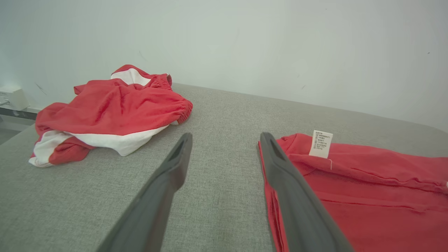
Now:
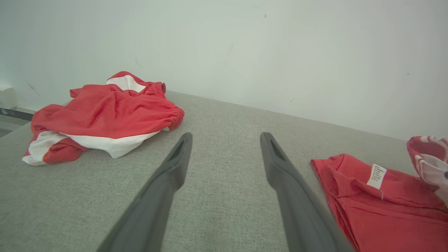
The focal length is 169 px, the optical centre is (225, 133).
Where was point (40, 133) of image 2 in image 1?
[44, 133]
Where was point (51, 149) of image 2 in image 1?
[56, 150]
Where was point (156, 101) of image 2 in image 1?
[162, 93]
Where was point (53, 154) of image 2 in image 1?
[59, 155]
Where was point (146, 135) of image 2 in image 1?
[154, 131]
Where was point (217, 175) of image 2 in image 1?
[232, 170]
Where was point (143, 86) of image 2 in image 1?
[148, 80]
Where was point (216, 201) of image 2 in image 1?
[233, 198]
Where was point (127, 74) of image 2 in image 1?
[131, 67]
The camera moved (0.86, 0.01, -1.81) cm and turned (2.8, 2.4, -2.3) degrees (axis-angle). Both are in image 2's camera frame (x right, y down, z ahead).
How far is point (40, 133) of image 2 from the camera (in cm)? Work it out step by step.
Same point in image 1: (44, 133)
Lens distortion: too large to triangulate
Depth by eye ≈ 19.9 cm
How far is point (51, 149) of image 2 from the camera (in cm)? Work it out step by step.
Same point in image 1: (56, 150)
Lens distortion: too large to triangulate
Depth by eye ≈ 19.8 cm
